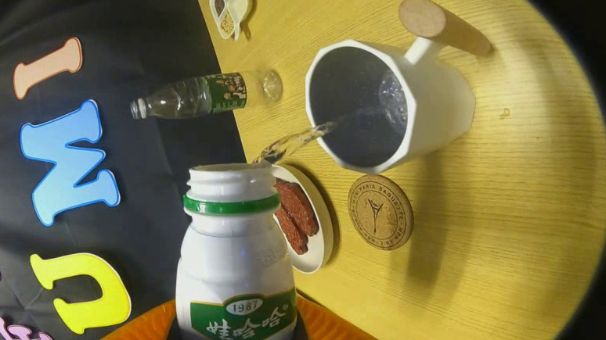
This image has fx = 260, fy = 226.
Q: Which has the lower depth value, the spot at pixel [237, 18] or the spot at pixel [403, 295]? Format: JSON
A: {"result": "spot at pixel [403, 295]"}
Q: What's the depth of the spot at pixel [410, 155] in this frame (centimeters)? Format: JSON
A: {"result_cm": 11.9}
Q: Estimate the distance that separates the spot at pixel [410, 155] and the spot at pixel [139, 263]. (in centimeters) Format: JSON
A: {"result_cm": 69.4}
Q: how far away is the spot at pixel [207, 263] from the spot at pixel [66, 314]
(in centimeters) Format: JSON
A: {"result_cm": 85.4}
